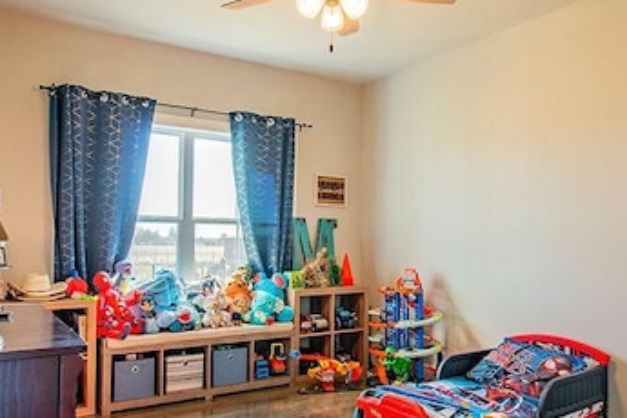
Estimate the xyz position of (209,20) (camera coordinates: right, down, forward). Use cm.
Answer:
(-70, -128, 390)

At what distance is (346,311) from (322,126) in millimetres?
1722

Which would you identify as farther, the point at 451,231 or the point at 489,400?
the point at 451,231

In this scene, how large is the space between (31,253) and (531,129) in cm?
354

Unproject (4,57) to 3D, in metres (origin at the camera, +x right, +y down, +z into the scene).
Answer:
(-2.07, -1.01, 3.90)

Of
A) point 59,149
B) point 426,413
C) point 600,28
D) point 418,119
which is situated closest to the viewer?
point 426,413

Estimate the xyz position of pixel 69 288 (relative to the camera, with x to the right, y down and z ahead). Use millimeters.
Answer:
(-1619, 537, 3753)

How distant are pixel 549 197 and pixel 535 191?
0.12 m

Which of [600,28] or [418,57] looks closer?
[600,28]

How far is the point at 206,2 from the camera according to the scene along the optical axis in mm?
3607

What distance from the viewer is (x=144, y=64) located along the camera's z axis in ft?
14.3

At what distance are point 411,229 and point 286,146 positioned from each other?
1313 millimetres

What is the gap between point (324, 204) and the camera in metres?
5.13

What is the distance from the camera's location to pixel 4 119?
3898 millimetres

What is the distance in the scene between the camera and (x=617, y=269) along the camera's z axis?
313cm

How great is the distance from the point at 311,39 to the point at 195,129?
3.95ft

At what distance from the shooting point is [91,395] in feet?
12.0

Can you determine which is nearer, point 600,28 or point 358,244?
point 600,28

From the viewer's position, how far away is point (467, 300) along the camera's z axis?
4.10 m

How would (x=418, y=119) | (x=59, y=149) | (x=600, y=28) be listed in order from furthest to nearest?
(x=418, y=119) → (x=59, y=149) → (x=600, y=28)

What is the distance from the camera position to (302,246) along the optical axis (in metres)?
4.95

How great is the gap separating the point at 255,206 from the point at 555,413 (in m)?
2.82

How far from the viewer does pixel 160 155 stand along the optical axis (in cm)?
456
